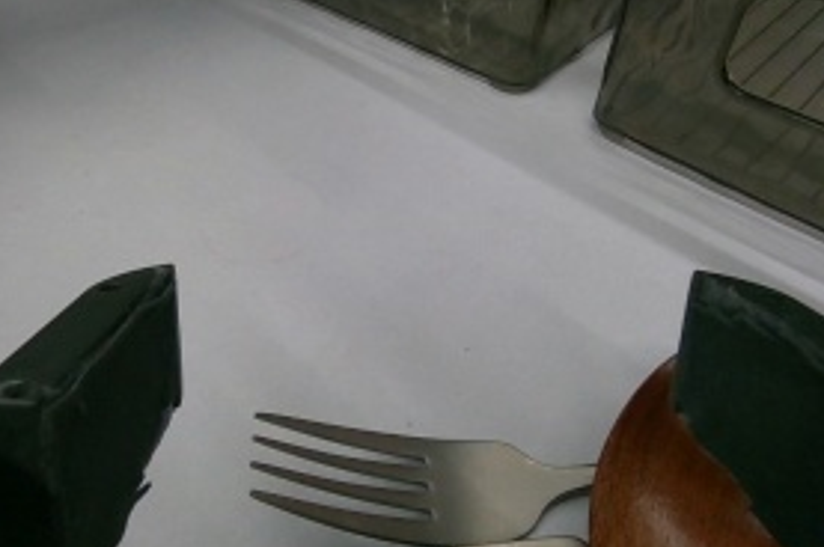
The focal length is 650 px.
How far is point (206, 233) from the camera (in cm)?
19.6
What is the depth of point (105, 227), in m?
0.20
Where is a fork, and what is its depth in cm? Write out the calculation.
Pixel: (474, 492)
Endpoints: (413, 541), (426, 438)
Size in the image = √((426 - 413)² + (541 - 438)²) = 104 px
True size ≈ 2.2 cm
Distance from the camera = focal length × true size / size in the image = 650 × 2.2 / 104 = 13.8 cm
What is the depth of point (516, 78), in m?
0.23
